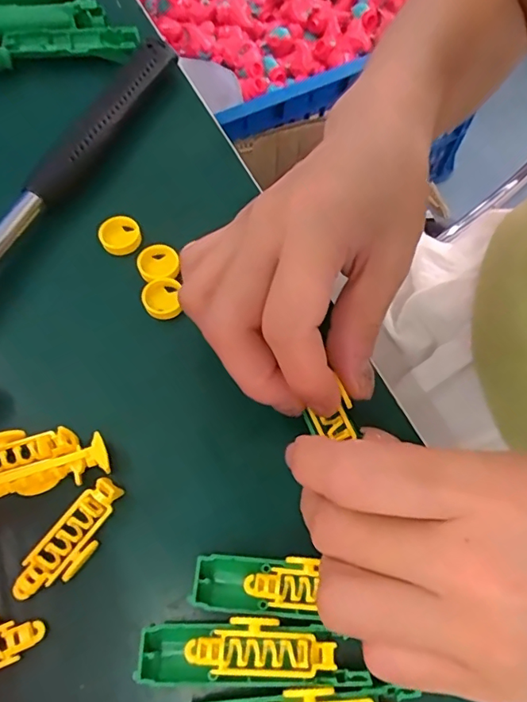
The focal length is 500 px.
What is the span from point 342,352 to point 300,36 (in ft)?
3.31

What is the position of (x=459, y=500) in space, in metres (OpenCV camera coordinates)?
(0.050, 0.038, 0.124)

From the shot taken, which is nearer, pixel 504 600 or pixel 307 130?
pixel 504 600

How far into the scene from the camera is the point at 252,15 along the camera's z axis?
105.3 centimetres

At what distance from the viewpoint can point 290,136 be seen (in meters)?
0.79

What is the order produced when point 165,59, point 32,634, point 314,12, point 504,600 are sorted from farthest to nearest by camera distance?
point 314,12 > point 165,59 > point 32,634 > point 504,600

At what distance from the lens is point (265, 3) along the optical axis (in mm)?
1055

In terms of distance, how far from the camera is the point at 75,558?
185 mm

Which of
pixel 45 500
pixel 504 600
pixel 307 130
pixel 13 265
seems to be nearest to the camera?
pixel 504 600

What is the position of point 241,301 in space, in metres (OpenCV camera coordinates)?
(-0.007, -0.017, 0.178)

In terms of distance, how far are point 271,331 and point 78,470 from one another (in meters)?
0.09

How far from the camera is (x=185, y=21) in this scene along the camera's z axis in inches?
40.86

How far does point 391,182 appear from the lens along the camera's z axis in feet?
0.61

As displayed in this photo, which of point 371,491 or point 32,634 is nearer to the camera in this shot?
point 371,491

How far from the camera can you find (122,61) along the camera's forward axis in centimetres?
30.9

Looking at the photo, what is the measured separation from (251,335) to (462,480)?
0.09m

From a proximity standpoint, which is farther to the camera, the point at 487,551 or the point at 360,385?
the point at 360,385

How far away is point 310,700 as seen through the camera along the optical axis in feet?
0.53

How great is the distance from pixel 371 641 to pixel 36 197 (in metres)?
0.23

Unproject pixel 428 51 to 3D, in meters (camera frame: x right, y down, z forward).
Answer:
(0.074, -0.134, 0.226)

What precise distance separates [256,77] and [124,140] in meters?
0.73

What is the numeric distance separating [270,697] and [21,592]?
0.10 meters

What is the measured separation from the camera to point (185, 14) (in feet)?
3.38
